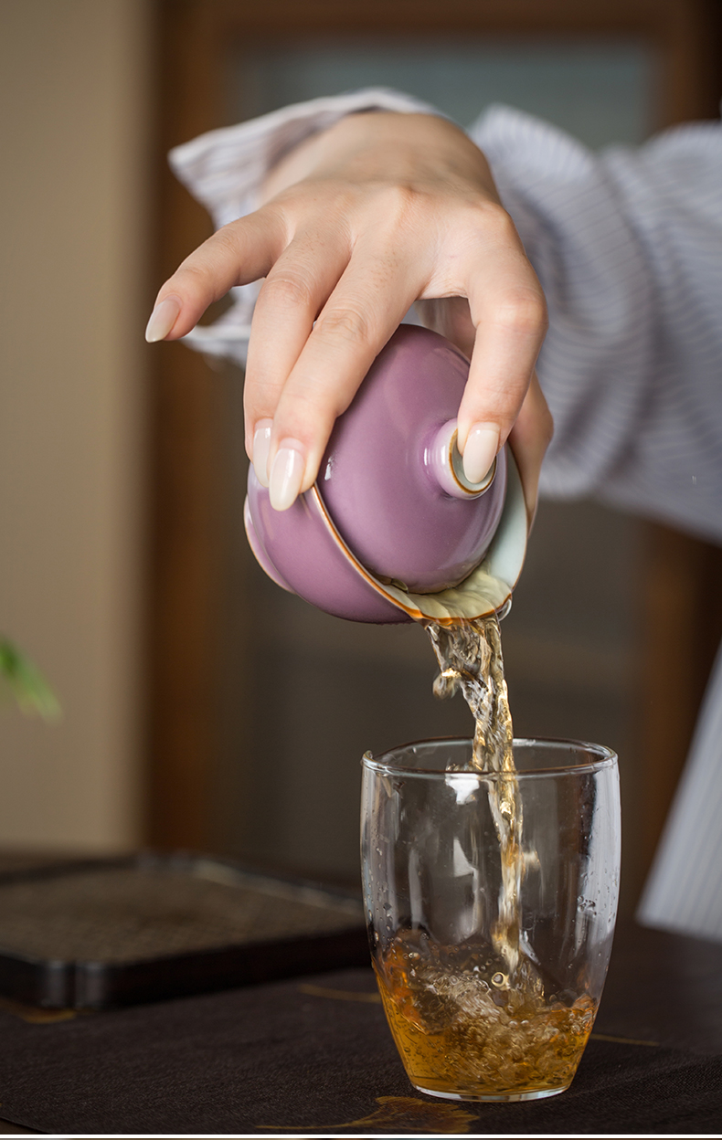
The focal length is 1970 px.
The longest measurement of the glass cup at (x=492, y=910) is around 3.5 inches.
The glass cup at (x=492, y=910) sits 19.0 inches from the camera.
The overall length of the glass cup rim at (x=518, y=773) works out to 2.5 inches.
The glass cup at (x=492, y=910) measures 2.4 inches across.
From where the picture was taken, the glass cup rim at (x=518, y=773) is about 18.8 inches away.
The distance of the glass cup at (x=492, y=910) from the glass cup rim at (x=518, y=773) is about 1.4 inches.
